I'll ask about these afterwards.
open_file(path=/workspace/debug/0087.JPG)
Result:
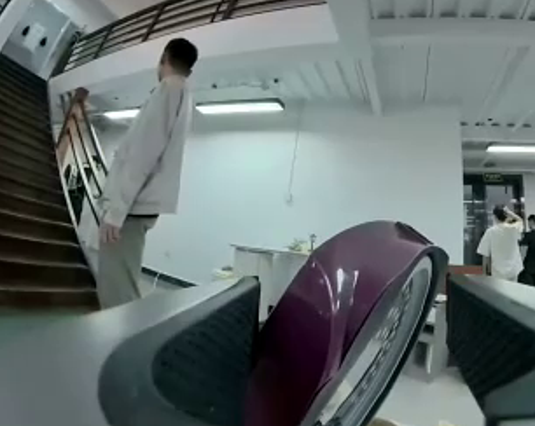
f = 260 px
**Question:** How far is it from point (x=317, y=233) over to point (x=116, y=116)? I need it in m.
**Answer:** approximately 3.60 meters

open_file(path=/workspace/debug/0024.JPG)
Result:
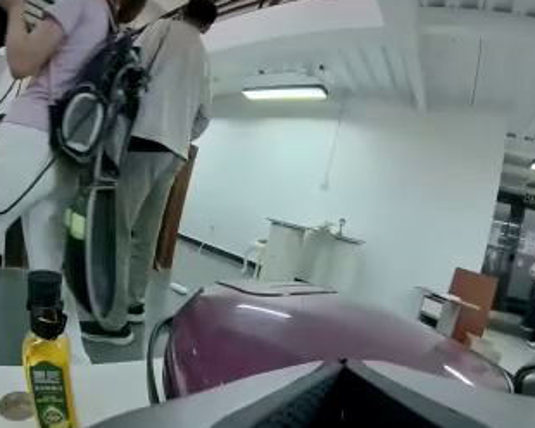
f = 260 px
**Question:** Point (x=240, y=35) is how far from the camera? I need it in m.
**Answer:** approximately 2.50 meters

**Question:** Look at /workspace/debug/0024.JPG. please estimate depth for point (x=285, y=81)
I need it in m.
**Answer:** approximately 3.37 meters

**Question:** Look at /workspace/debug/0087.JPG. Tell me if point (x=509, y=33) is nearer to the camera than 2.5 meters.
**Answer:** yes

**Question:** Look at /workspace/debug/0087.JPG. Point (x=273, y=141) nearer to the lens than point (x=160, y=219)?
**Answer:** yes

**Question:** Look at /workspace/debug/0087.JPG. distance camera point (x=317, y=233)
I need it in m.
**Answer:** approximately 2.93 meters

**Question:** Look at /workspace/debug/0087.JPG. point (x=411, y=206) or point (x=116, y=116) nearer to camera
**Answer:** point (x=411, y=206)

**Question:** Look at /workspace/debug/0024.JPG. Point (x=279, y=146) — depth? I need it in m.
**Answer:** approximately 3.61 meters

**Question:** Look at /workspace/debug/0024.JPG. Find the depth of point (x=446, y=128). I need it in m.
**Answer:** approximately 2.35 meters

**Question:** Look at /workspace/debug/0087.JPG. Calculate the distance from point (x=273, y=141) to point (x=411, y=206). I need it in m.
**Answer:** approximately 1.84 meters

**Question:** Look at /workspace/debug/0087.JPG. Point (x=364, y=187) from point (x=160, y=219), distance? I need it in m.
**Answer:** approximately 2.94 meters

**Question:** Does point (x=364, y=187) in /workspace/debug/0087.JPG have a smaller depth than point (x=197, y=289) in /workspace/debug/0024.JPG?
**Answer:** no

